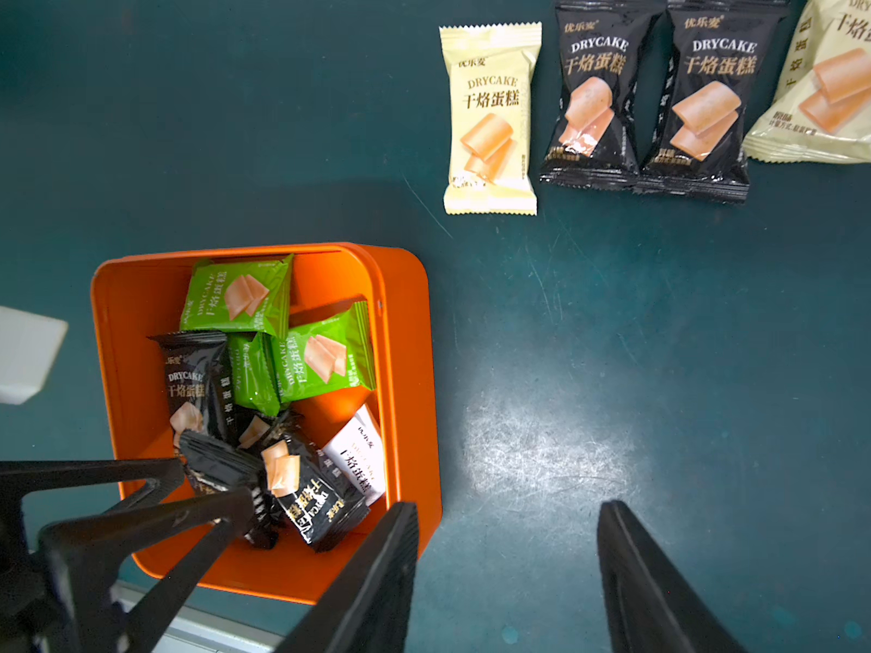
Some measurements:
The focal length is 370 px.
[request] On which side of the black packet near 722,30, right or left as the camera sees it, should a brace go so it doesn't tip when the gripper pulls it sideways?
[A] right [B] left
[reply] B
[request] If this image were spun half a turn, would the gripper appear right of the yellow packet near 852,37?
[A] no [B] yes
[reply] B
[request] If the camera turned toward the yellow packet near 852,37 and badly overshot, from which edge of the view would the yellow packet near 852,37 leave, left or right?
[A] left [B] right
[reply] A
